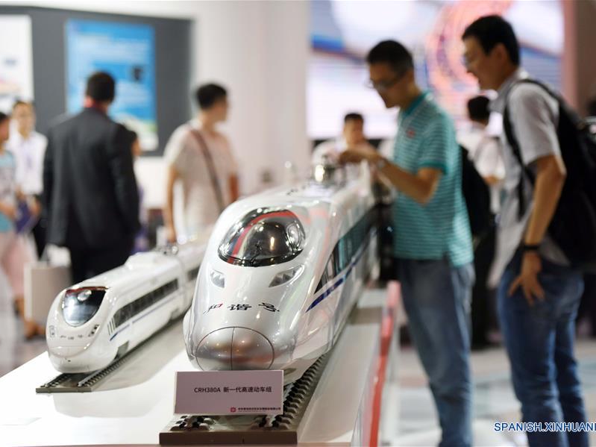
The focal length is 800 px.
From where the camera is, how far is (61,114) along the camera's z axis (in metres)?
7.42

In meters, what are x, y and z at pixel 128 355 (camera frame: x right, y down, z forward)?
(-0.53, 0.41, 2.52)

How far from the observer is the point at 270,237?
2.14 metres

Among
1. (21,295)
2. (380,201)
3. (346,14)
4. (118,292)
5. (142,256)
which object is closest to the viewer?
(118,292)

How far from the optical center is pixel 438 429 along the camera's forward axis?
161 inches

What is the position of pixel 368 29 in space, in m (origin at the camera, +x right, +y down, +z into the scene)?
(0.69, -1.89, 7.81)

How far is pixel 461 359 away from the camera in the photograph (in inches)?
117

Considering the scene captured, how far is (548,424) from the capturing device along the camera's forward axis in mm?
2633

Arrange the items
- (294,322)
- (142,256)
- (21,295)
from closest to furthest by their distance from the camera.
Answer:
(294,322)
(142,256)
(21,295)

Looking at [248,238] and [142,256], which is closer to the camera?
[248,238]

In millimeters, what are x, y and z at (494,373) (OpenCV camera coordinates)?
(1281, 979, 5221)

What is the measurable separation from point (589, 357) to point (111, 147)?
3657 mm

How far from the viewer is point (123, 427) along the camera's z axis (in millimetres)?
1910

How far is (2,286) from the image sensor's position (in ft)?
24.9

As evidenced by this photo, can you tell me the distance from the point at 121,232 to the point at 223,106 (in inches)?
42.0

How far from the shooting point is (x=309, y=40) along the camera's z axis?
25.5 feet

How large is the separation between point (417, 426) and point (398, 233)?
1497mm

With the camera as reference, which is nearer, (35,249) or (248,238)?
(248,238)

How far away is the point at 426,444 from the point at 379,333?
1169 mm

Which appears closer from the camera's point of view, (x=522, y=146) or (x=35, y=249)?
(x=522, y=146)

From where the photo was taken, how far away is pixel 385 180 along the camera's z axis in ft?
10.7

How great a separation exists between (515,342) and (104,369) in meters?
1.35

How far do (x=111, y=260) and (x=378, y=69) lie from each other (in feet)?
6.29
